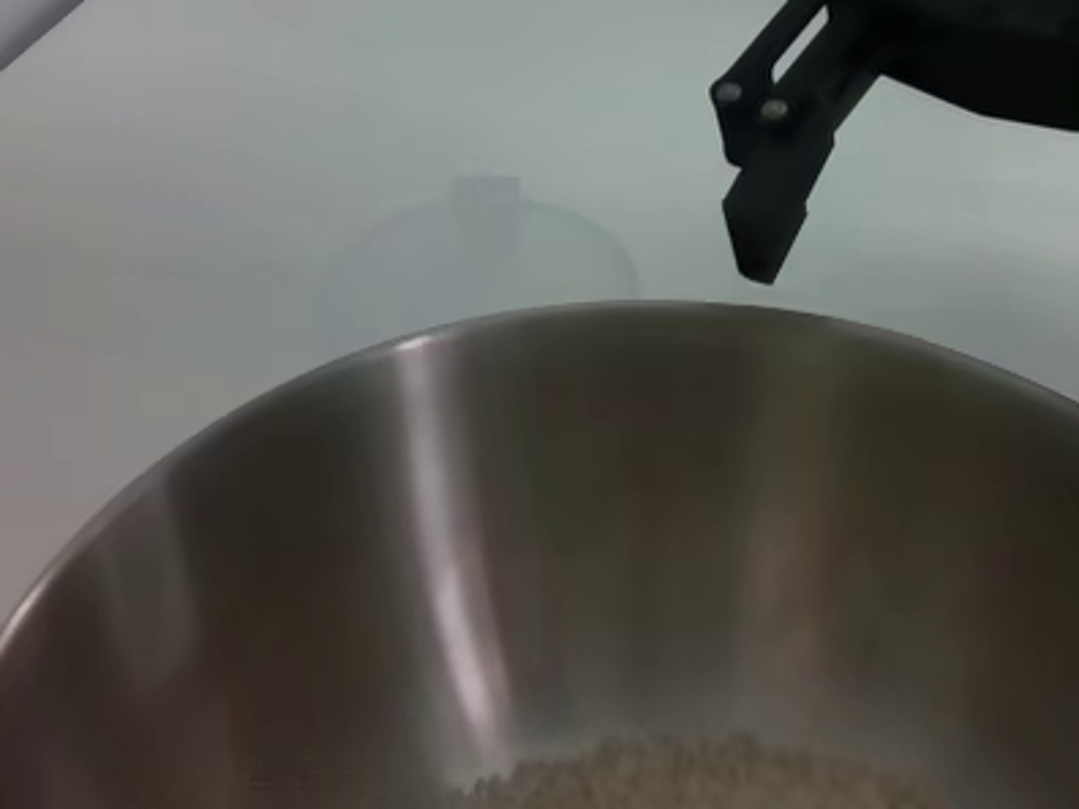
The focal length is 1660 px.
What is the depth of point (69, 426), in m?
0.445
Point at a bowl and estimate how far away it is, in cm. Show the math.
Location: (494, 543)
Edge pixels: (685, 306), (685, 739)
Apparent span = 739 - 306 = 433 px
True span ≈ 9.2 cm
Depth = focal length × true span / apparent span = 1660 × 9.2 / 433 = 35.3 cm
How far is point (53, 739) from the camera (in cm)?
25.6
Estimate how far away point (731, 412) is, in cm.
33.6
